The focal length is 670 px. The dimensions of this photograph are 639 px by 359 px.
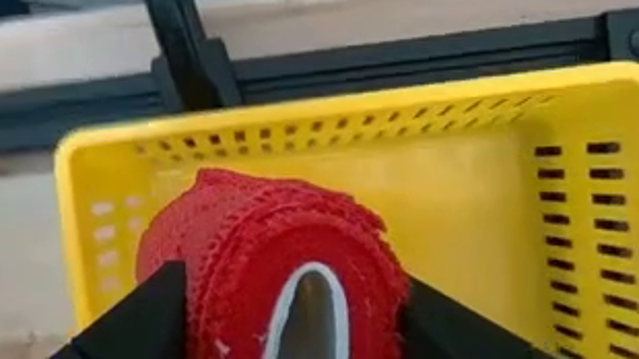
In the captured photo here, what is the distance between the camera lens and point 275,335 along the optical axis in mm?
90

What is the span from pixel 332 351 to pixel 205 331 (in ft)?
0.057

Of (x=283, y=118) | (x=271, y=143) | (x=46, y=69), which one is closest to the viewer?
(x=283, y=118)

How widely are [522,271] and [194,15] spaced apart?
132 mm

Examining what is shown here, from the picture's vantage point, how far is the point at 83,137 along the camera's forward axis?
162 mm

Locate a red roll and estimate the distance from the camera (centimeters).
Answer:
[287,341], 9.6 centimeters

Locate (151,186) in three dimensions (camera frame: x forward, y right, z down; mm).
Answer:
(208, -54, 2)

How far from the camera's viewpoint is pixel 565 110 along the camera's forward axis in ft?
0.667

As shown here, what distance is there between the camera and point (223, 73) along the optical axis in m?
0.199

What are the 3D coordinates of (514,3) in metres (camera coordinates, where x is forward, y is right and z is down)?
(0.231, 0.063, -0.058)

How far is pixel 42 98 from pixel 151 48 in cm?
4.0

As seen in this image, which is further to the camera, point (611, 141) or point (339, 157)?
point (339, 157)

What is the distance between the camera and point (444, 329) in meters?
0.082

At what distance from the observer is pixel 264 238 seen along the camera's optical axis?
90mm

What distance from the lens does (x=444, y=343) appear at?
3.10 inches

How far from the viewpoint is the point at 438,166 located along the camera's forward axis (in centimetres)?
22.3

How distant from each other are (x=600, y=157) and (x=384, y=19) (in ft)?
0.258
